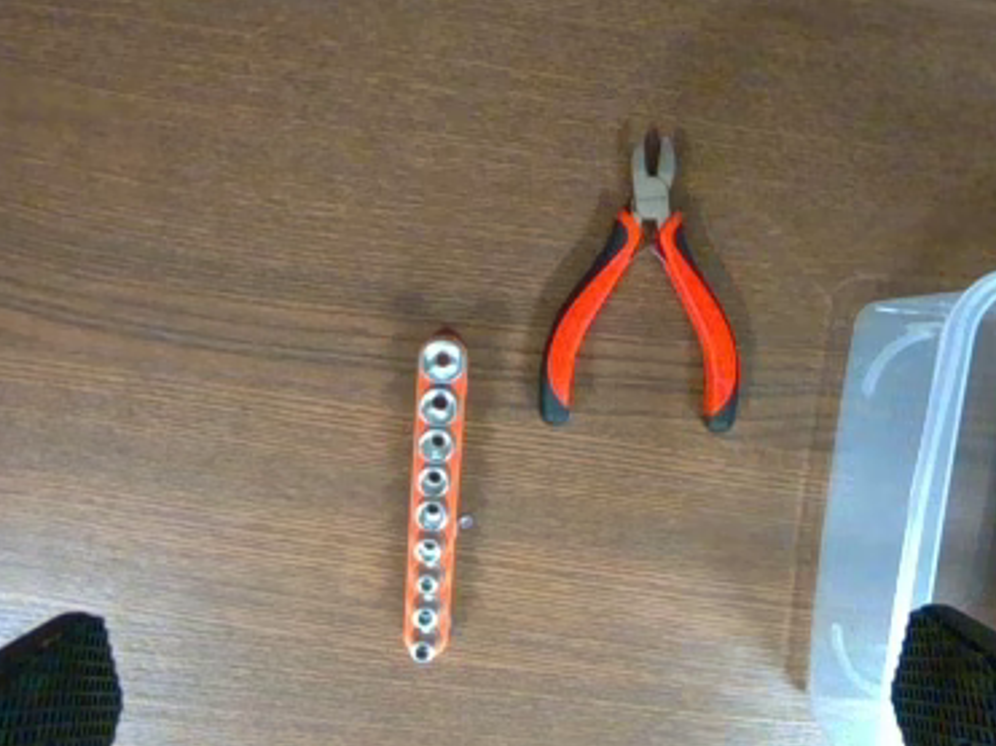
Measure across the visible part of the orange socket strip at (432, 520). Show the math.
True span ≈ 12.3 cm
Opposite edges: (423, 661), (445, 335)
Span in pixels = √((445 − 423)² + (661 − 335)²) = 327 px
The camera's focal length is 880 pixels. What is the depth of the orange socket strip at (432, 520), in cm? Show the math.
Depth = focal length × true span ÷ span in pixels = 880 × 12.3 ÷ 327 = 33.1 cm
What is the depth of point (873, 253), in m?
0.330
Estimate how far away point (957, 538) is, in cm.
33.7
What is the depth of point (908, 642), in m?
0.094
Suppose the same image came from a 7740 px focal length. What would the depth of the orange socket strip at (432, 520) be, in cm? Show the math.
Depth = focal length × true span ÷ span in pixels = 7740 × 12.3 ÷ 327 = 291.1 cm
